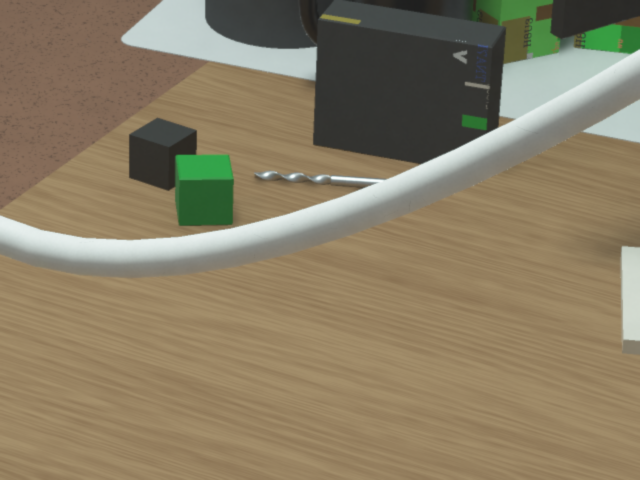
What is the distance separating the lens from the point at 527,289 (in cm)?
124.4

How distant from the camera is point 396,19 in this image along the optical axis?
52.72 inches

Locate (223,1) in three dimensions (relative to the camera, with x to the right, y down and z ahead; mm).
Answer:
(-54, -132, 1478)

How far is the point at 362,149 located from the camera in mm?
1362

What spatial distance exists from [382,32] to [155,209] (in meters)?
0.14

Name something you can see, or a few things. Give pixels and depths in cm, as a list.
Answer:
- cube (159,151): 131.2 cm

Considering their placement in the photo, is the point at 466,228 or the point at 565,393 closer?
the point at 565,393

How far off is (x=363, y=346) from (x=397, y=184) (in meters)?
0.33

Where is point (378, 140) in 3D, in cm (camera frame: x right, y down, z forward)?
(3.0, -5.1, 135.7)

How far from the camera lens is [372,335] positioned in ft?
3.94

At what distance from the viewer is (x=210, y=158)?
1.29 m

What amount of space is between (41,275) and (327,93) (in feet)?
0.65

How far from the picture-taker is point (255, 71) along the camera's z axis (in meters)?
1.45

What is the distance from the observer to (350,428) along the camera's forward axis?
1.13 m

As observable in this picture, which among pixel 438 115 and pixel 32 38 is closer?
pixel 438 115

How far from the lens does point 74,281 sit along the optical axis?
48.58 inches

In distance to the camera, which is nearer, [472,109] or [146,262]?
[146,262]

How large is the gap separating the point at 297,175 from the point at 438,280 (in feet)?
0.39
